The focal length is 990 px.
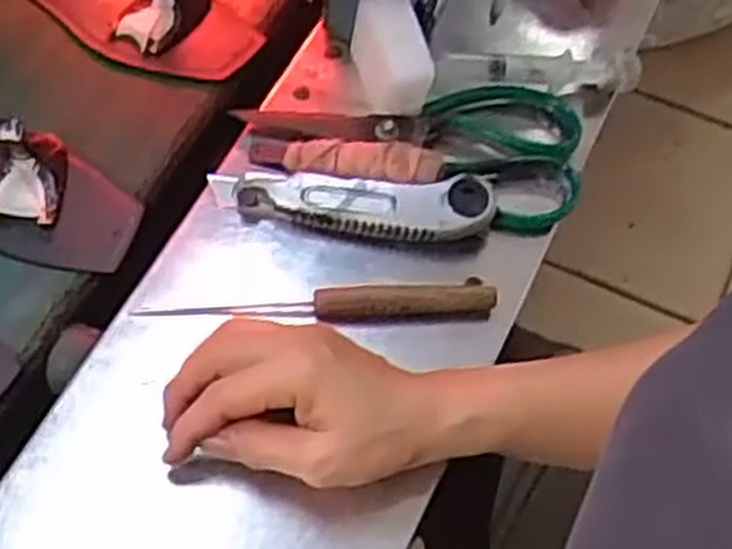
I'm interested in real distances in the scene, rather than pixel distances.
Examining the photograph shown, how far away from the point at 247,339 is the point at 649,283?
49.07 inches

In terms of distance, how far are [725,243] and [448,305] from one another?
1253 millimetres

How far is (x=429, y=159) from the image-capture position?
0.58 m

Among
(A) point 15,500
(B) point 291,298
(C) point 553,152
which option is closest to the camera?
(A) point 15,500

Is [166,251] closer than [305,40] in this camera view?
Yes

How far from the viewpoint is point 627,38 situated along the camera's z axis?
645 millimetres

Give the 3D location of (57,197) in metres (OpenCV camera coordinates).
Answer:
(-0.187, -0.047, 0.592)

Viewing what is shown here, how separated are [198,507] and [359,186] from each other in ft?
0.66

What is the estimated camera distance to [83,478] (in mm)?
497

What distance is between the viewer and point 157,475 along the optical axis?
49.9 centimetres

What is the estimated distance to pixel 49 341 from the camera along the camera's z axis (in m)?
0.55

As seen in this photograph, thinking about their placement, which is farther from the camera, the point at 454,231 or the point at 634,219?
the point at 634,219

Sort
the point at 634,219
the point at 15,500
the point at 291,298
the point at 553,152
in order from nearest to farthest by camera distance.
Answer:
the point at 15,500, the point at 291,298, the point at 553,152, the point at 634,219

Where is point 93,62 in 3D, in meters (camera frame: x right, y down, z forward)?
(-0.182, -0.142, 0.654)

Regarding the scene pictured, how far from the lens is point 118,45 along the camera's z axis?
65.9cm

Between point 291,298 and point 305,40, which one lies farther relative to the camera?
point 305,40

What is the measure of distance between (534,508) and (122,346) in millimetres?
252

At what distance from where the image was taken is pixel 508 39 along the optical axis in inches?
26.62

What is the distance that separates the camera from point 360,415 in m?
0.47

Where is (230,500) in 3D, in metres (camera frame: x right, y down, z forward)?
(-0.069, 0.114, 0.497)

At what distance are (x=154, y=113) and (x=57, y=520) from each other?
0.928 feet

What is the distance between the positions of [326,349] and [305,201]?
0.425 ft

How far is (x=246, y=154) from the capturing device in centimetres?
60.4
